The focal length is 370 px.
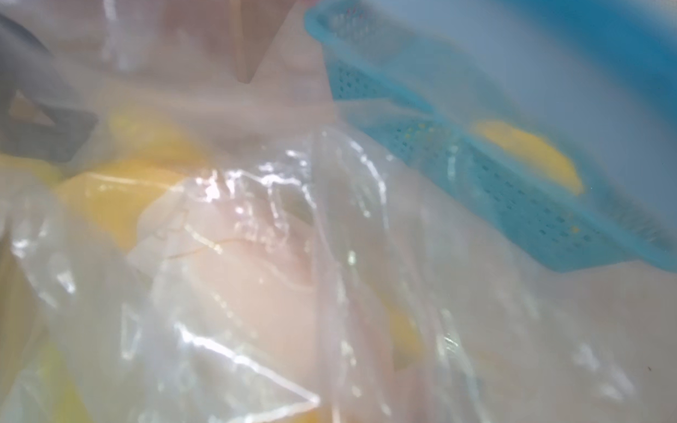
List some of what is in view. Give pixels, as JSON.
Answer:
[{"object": "bag", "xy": [240, 275]}]

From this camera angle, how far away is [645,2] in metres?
0.426

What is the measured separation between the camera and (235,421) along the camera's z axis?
24.6cm

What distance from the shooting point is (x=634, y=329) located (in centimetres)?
34.1

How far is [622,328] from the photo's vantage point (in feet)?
1.115

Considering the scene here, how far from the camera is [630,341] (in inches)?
13.18

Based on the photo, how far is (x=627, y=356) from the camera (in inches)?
12.89

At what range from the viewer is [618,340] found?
0.334m
